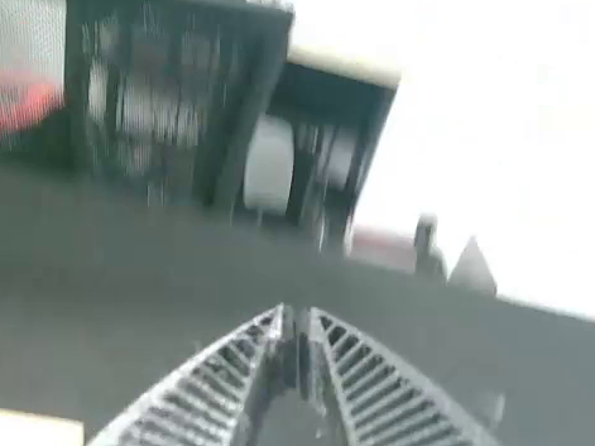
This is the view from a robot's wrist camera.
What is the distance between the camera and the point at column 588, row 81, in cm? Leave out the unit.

123.8

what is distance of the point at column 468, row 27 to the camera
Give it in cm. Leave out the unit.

128.2

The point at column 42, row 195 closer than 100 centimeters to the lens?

Yep.

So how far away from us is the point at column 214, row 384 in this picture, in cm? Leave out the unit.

9.5

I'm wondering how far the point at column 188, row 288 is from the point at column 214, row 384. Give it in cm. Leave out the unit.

35.6

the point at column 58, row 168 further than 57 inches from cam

Nope.

